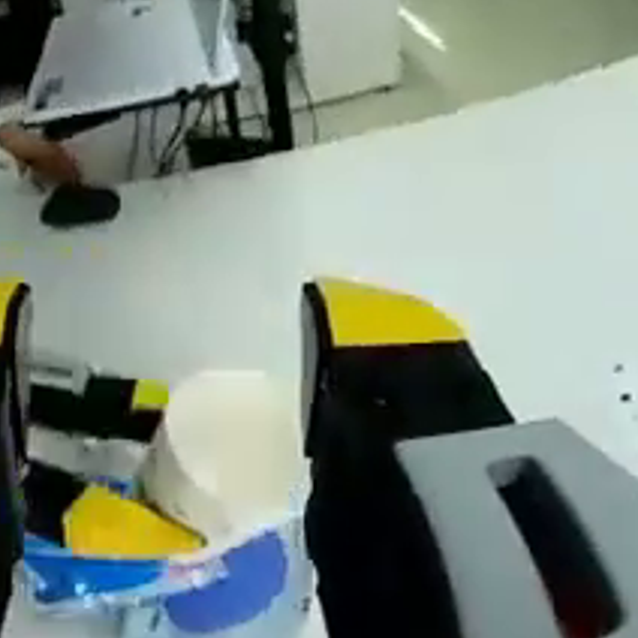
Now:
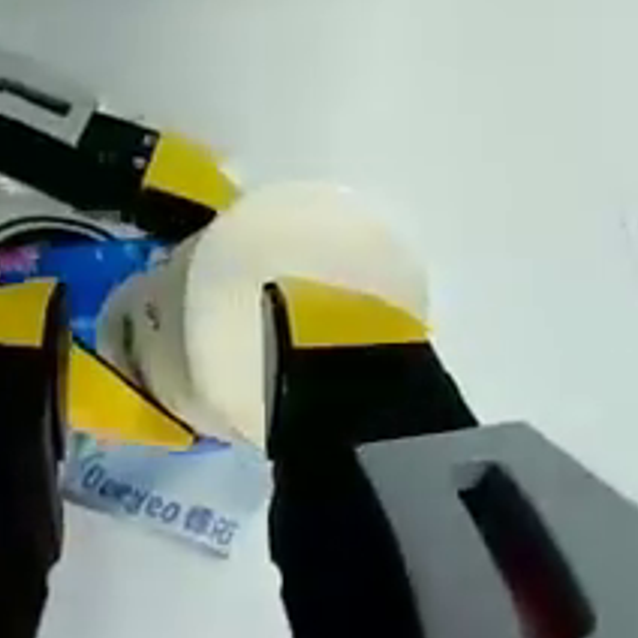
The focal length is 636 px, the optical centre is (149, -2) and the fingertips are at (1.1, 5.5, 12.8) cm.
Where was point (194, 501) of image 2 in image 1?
out of view
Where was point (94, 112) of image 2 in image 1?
[91, 374]
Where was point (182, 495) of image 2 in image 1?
out of view
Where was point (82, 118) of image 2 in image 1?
[83, 378]
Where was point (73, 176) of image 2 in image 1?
[80, 417]
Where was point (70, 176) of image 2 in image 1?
[77, 418]
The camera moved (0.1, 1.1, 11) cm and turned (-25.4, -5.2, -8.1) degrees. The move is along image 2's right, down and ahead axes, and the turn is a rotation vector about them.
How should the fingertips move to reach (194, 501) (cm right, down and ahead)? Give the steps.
Same point in image 1: out of view, so can't triangulate
Depth by eye ≈ 25.9 cm
Right of the camera ≈ 2.4 cm
Down from the camera ≈ 26.8 cm
Offset = (right, down, depth) − fingertips = (2.4, 26.8, 25.9) − (1.1, 5.5, 12.8) = (1.3, 21.3, 13.1) cm
Would closing now pinch that exact spot? no
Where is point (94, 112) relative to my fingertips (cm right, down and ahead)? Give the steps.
Same point in image 1: (91, 374)
Lens distortion: too large to triangulate
Depth by eye ≈ 19.1 cm
Right of the camera = (x − centre x) × depth / focal length = (94 − 149) × 19.1 / 636 = -1.7 cm
Down from the camera = (y − centre y) × depth / focal length = (112 − (-2)) × 19.1 / 636 = 3.4 cm
Offset = (right, down, depth) − fingertips = (-1.7, 3.4, 19.1) − (1.1, 5.5, 12.8) = (-2.8, -2.1, 6.3) cm
Would closing now pinch that exact spot? no
